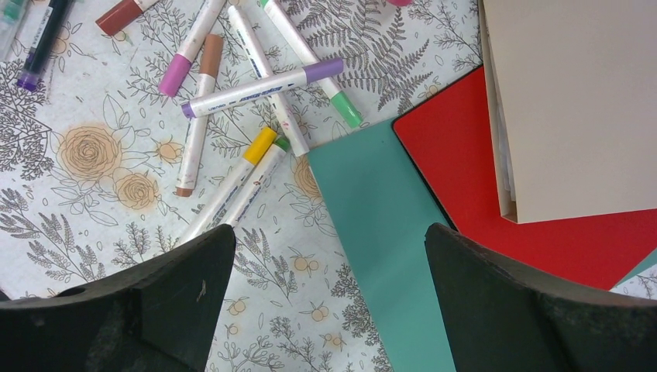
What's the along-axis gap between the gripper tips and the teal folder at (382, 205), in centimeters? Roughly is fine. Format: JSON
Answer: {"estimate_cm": 9}
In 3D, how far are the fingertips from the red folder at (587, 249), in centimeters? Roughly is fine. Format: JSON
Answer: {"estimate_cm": 28}
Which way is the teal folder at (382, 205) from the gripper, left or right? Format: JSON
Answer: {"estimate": "right"}
